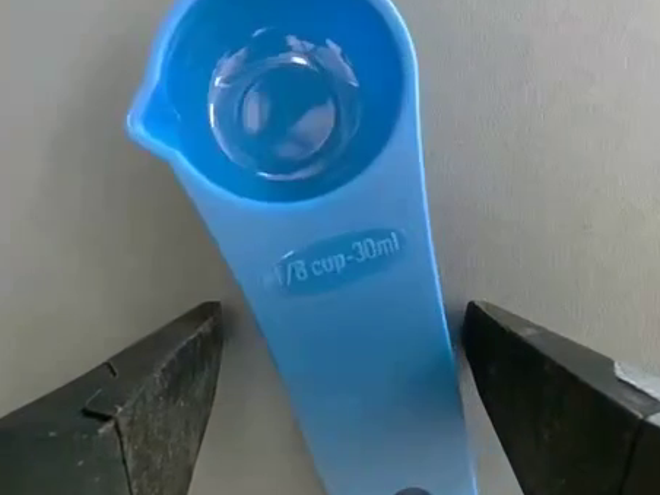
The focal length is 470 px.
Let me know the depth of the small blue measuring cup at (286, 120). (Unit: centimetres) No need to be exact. Roughly 9 centimetres.
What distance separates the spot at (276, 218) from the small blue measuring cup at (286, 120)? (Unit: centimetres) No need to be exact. I'd say 2 centimetres.
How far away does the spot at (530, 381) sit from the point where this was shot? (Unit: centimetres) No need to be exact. I'd estimate 8 centimetres.
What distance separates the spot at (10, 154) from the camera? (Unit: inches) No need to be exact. Estimated at 5 inches.
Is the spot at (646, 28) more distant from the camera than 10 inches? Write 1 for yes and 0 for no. 0
